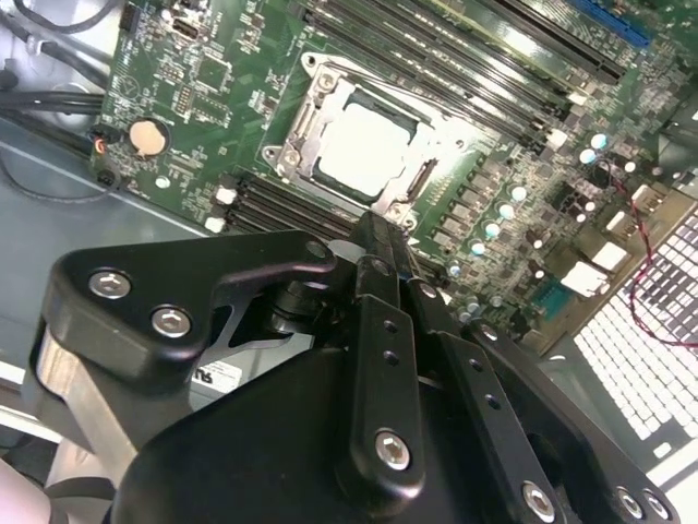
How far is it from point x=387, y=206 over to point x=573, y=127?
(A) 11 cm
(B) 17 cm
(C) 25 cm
A
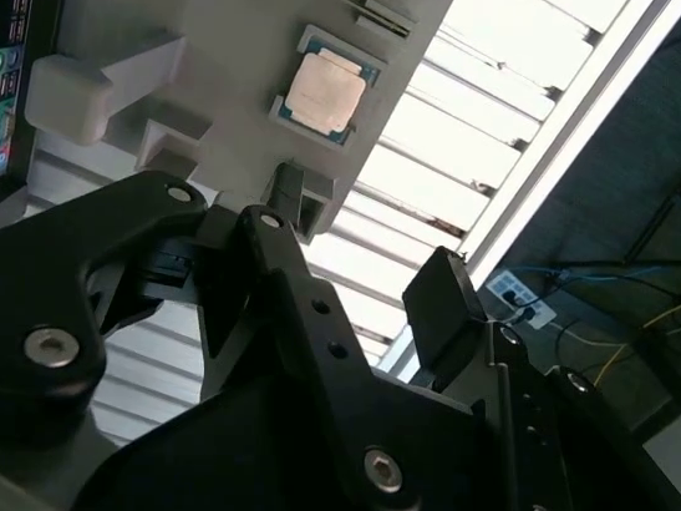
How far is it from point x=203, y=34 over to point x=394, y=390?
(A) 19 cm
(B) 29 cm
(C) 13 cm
B
